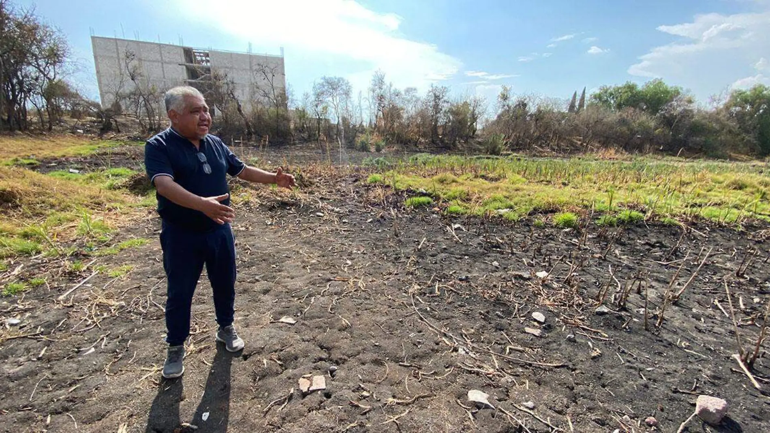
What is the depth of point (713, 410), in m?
1.842
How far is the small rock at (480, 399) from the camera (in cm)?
197.8
